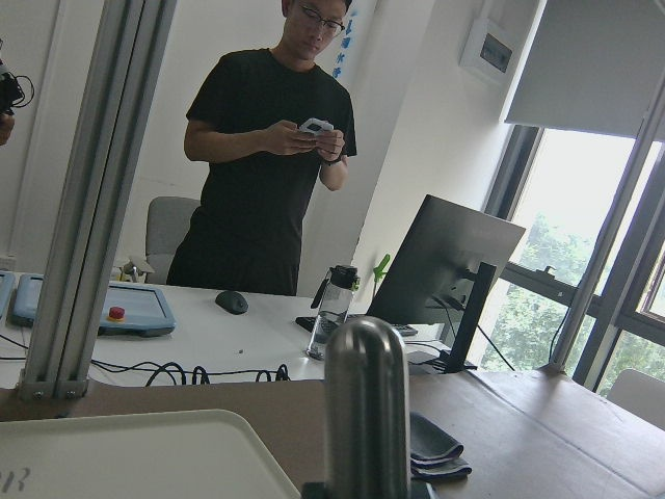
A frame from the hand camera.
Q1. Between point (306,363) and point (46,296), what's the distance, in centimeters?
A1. ~68.4 centimeters

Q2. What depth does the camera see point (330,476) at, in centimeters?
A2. ~10.9 centimeters

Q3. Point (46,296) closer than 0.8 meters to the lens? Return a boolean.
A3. true

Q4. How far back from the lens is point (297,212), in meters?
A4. ~1.586 meters

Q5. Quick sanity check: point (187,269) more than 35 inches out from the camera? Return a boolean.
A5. true

